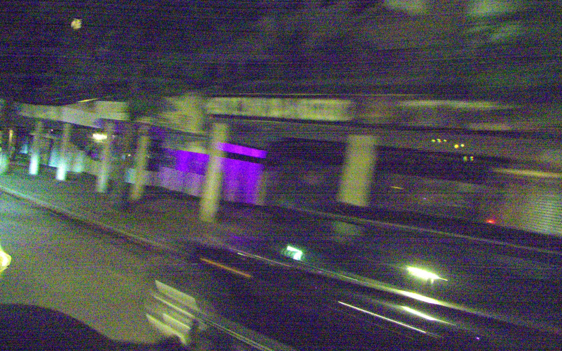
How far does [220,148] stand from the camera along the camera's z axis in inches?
320

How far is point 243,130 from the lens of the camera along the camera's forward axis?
379 inches

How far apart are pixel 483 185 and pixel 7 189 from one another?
1396 cm

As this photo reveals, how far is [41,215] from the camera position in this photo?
6.80 meters

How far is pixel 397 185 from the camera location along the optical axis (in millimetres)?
7328

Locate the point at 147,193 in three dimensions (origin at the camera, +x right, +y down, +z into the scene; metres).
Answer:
(-5.88, 0.41, 12.57)

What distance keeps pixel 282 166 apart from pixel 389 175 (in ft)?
10.6

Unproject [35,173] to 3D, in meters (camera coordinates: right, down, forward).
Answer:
(-12.29, -0.46, 14.40)

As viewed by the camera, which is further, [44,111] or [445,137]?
[44,111]

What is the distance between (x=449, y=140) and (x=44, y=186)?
1322 cm

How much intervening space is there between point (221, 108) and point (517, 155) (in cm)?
681

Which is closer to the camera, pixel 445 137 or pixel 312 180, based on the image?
pixel 445 137

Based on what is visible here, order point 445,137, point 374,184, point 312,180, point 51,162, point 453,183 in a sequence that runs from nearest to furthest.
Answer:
point 445,137 → point 453,183 → point 374,184 → point 312,180 → point 51,162

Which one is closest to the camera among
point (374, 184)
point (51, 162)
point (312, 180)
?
point (374, 184)

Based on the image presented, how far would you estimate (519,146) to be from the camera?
4925 mm

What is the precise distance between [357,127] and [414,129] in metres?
1.06

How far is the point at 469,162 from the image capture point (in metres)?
8.21

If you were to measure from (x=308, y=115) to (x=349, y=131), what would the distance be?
3.24 ft

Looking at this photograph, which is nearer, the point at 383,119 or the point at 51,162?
the point at 383,119

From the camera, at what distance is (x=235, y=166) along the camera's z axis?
11.3 meters

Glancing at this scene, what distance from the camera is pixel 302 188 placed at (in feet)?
28.6

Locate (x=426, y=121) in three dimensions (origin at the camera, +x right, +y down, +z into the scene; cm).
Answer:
(253, -104, 505)

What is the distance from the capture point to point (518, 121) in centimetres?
435
